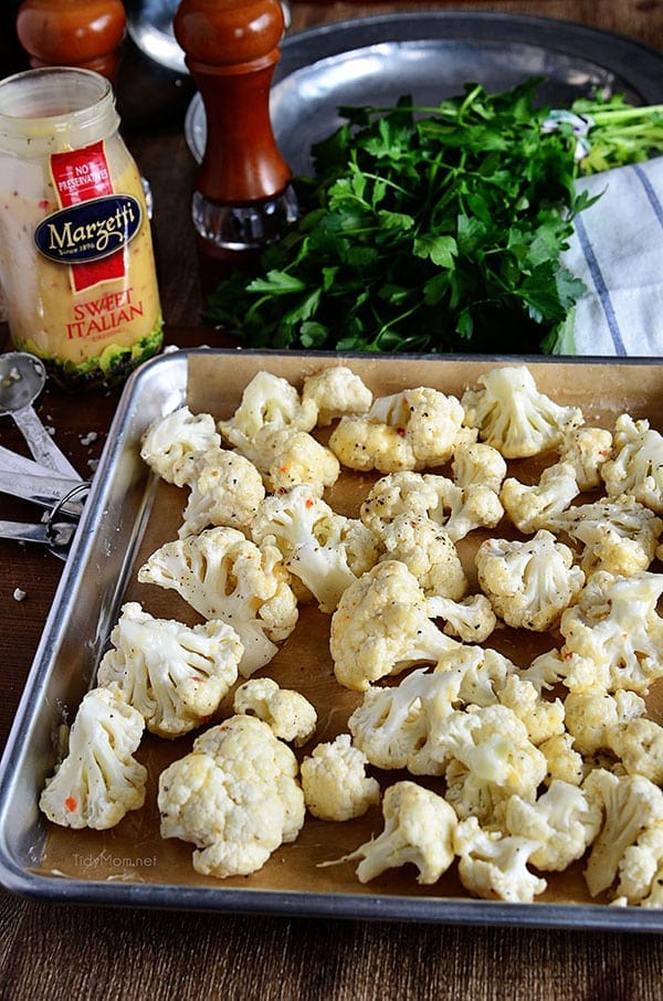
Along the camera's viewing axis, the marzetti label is 0.799m out.
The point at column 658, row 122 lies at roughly 0.980m from the camera.
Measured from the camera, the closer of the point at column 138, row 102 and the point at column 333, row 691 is the point at column 333, row 691.
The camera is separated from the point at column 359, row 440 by 0.769m.
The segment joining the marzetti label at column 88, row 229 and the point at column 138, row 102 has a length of 0.319m.
